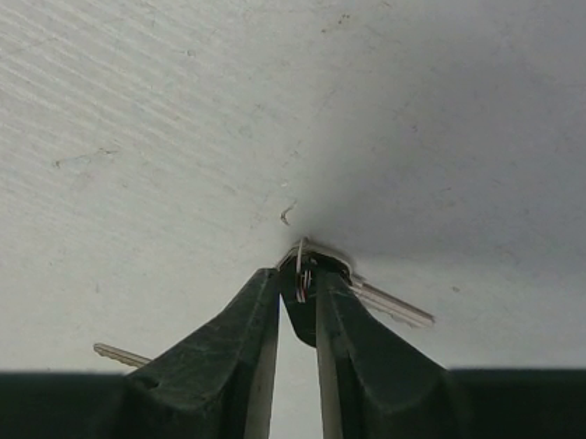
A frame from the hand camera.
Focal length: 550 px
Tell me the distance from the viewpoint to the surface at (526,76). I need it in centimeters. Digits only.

11.0

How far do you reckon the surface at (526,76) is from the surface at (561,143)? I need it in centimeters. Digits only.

2.0

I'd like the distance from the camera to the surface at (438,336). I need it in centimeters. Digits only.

18.0

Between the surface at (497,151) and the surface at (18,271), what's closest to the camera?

surface at (497,151)

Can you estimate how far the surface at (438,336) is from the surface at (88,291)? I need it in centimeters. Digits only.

12.3

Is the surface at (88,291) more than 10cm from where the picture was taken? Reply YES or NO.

YES

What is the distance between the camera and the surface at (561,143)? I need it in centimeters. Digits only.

12.0

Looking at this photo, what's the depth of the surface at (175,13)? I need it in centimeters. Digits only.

11.5

